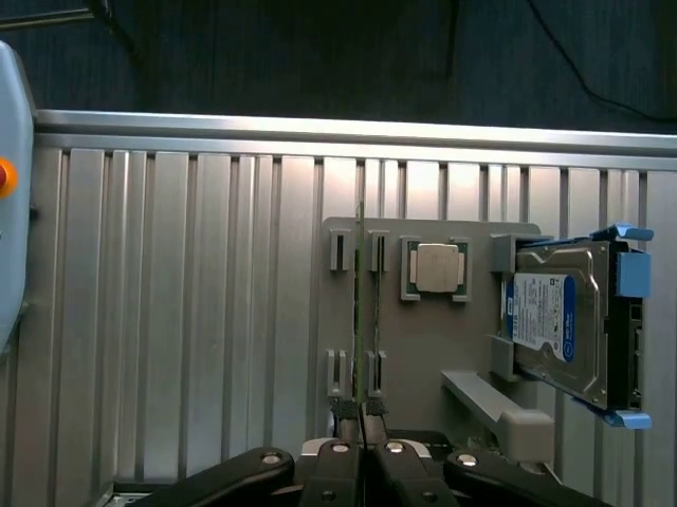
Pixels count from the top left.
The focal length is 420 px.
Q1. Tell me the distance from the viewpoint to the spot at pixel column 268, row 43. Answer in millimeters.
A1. Seen from the camera, the spot at pixel column 268, row 43 lies at a depth of 1257 millimeters.

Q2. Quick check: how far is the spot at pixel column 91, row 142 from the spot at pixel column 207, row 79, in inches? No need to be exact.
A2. Straight-line distance, the spot at pixel column 91, row 142 to the spot at pixel column 207, row 79: 38 inches.

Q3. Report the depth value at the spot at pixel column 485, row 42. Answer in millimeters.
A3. In this image, the depth of the spot at pixel column 485, row 42 is roughly 1295 millimeters.

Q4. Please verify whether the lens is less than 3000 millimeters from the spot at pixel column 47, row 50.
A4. yes

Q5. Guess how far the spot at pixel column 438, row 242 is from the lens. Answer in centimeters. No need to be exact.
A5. From where the picture was taken, the spot at pixel column 438, row 242 is about 39 centimeters away.

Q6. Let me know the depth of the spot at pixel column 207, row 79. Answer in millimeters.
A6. From the lens, the spot at pixel column 207, row 79 is about 1241 millimeters away.

